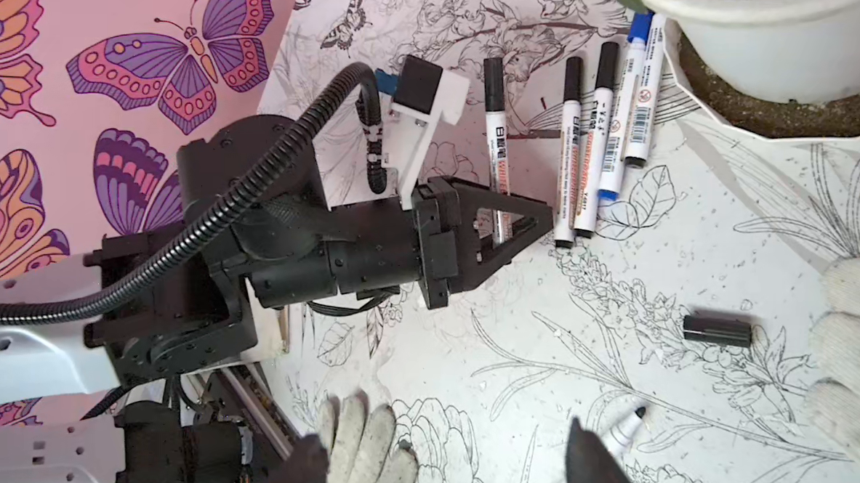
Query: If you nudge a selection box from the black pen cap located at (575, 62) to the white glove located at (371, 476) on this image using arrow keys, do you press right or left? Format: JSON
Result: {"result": "left"}
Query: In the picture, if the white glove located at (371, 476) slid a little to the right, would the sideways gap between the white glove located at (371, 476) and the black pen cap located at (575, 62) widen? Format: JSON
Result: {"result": "no"}
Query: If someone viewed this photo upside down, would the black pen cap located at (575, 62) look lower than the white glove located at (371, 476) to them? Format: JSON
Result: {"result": "yes"}
